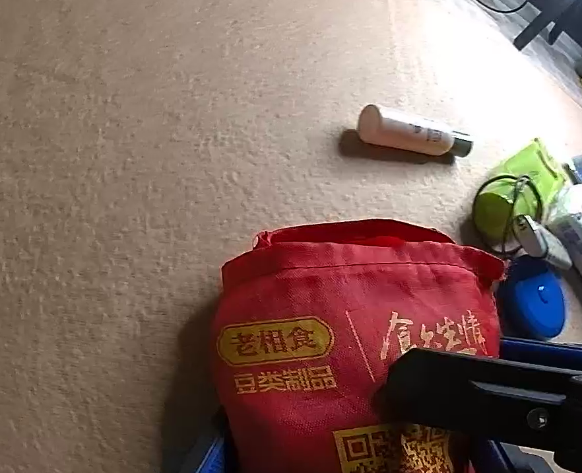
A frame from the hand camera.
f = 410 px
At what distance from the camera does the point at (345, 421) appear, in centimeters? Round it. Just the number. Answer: 10
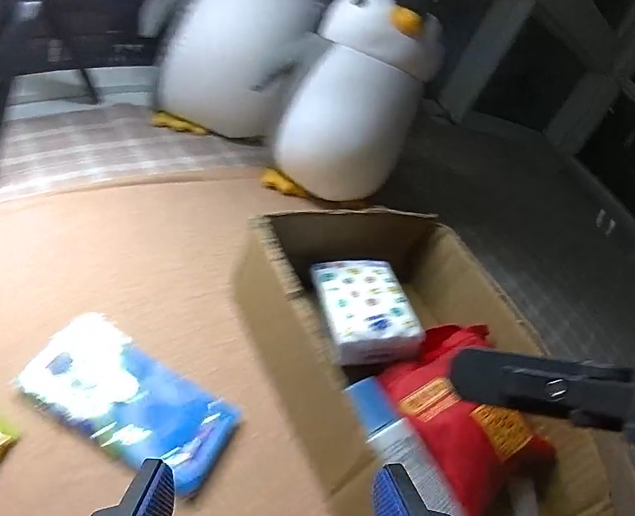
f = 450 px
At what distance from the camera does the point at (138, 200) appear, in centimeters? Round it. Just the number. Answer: 35
